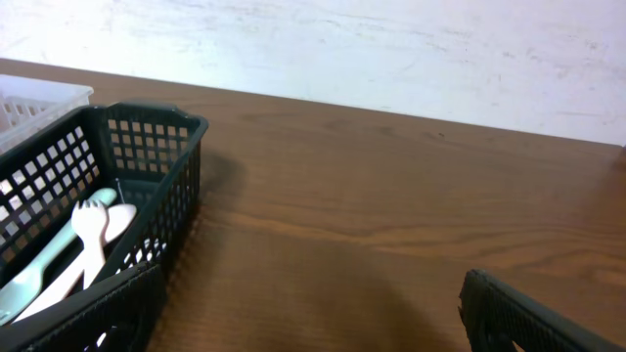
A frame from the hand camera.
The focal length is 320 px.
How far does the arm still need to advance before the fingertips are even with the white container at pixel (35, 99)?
around 10.2 inches
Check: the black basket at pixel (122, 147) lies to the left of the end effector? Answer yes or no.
yes
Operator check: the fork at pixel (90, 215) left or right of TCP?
left
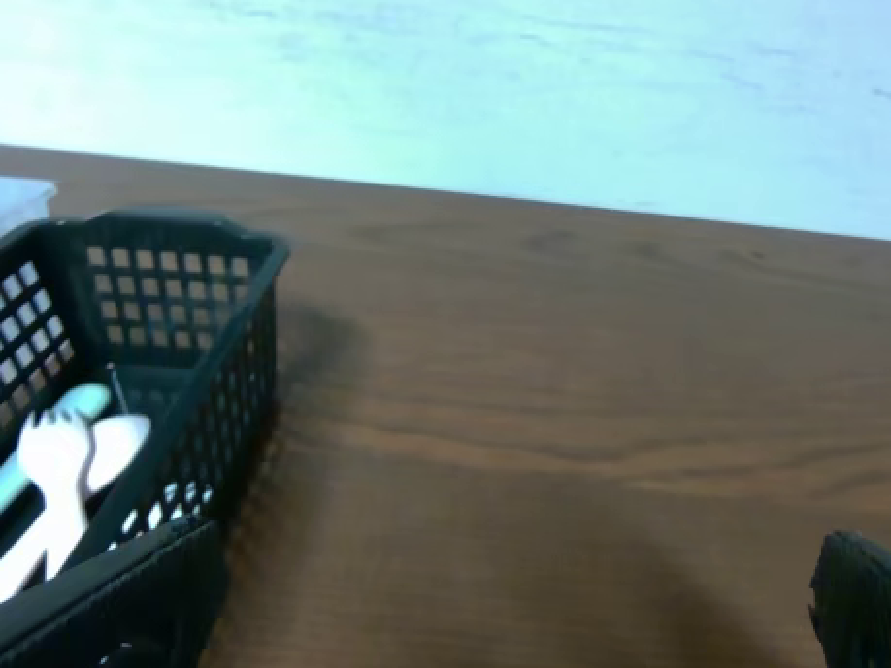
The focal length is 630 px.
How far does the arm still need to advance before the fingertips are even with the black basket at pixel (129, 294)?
around 9.2 inches
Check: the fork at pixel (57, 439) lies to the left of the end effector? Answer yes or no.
yes
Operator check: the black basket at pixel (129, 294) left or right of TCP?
left
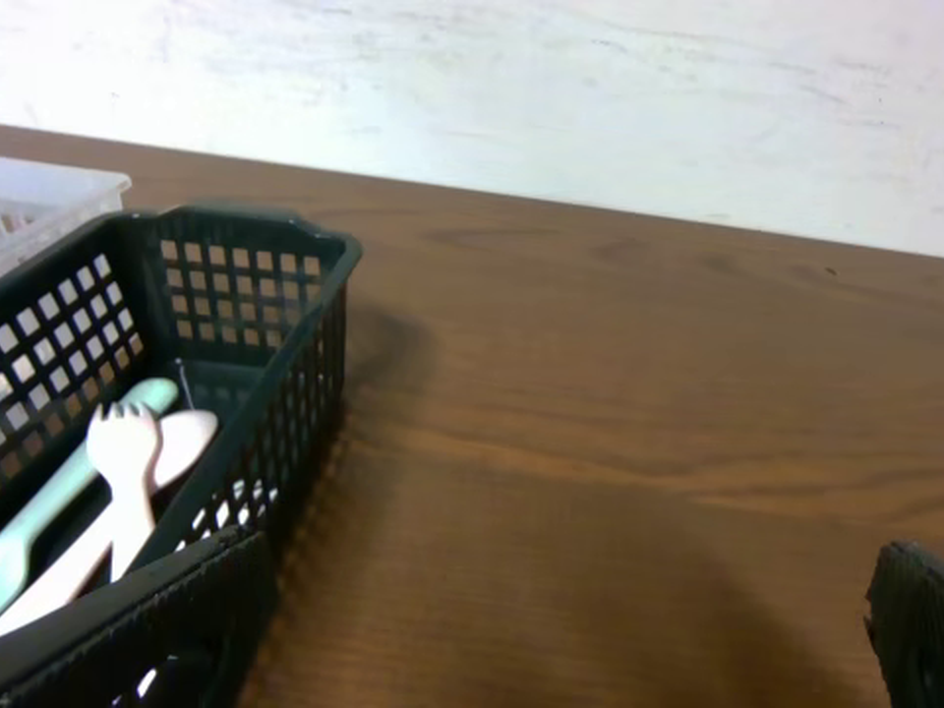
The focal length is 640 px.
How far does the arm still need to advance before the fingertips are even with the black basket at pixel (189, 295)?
around 9.4 inches
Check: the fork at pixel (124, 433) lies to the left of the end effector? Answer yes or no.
yes
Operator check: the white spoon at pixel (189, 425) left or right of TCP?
left
